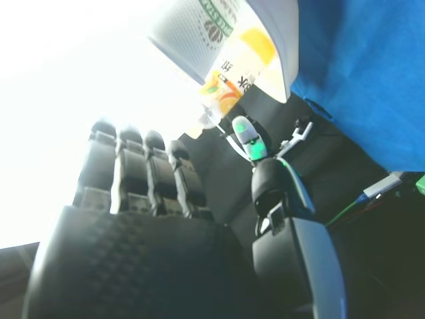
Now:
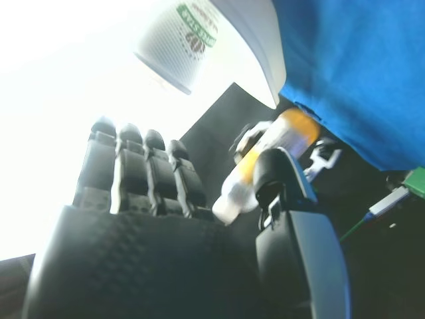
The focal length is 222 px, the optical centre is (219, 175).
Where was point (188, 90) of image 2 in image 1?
[203, 81]
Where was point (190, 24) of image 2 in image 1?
[209, 11]
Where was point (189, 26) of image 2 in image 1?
[208, 14]
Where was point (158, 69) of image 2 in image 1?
[174, 57]
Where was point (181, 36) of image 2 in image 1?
[200, 23]
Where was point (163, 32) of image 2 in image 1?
[181, 18]
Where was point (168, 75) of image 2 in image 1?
[184, 63]
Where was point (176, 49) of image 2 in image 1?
[194, 37]
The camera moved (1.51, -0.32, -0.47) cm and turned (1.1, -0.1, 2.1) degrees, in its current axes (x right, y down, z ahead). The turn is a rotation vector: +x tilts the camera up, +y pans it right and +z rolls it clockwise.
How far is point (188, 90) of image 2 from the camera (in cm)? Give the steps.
Match in image 1: (203, 81)
Lens distortion: small
Without the rotation = (203, 81) rotated by (-1.1, 0.1, -2.1) degrees = (200, 87)
Disparity in x = 200 − 188 = 12 px
Pixels from centre = 200 − 219 = -19 px
Depth = (focal length × move right − pixels from centre × move ahead) / disparity = (222 × 1.51 − (-19) × (-0.47)) / 12 = (335.22 − 8.93) / 12 = 326.29 / 12 = 27.2 cm
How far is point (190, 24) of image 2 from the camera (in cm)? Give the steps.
Match in image 1: (209, 11)
Lens distortion: small
Without the rotation = (209, 11) rotated by (-1.1, 0.1, -2.1) degrees = (204, 18)
Disparity in x = 204 − 190 = 14 px
Pixels from centre = 204 − 219 = -15 px
Depth = (focal length × move right − pixels from centre × move ahead) / disparity = (222 × 1.51 − (-15) × (-0.47)) / 14 = (335.22 − 7.05) / 14 = 328.17 / 14 = 23.4 cm
